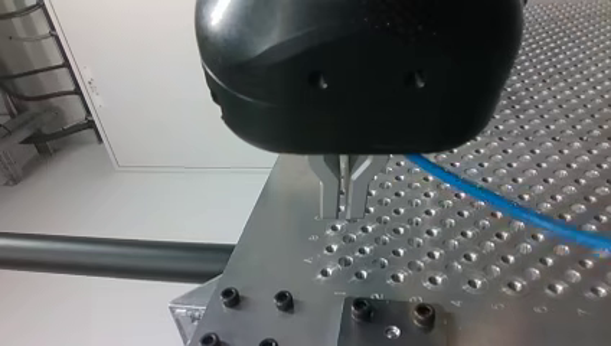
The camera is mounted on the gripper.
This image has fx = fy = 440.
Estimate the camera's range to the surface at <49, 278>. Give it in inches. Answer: It's roughly 50.6 inches from the lens.
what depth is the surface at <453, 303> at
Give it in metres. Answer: The camera is 0.226 metres from the surface at <453, 303>.
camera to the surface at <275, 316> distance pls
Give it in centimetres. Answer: The surface at <275, 316> sits about 22.9 centimetres away.
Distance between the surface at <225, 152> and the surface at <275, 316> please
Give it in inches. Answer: About 55.2 inches, straight-line.
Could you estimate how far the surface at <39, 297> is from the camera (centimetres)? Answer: Roughly 123.1 centimetres from the viewpoint.
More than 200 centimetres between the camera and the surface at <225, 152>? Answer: no
